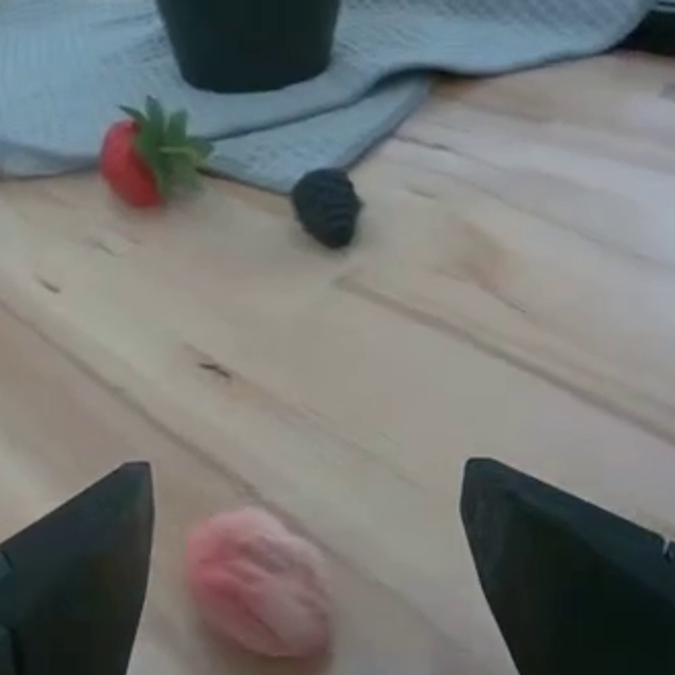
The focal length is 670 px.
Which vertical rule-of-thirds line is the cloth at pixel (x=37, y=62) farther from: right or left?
right
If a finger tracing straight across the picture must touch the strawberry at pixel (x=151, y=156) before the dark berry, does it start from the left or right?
left
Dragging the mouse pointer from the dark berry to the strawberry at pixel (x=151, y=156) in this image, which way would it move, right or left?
left
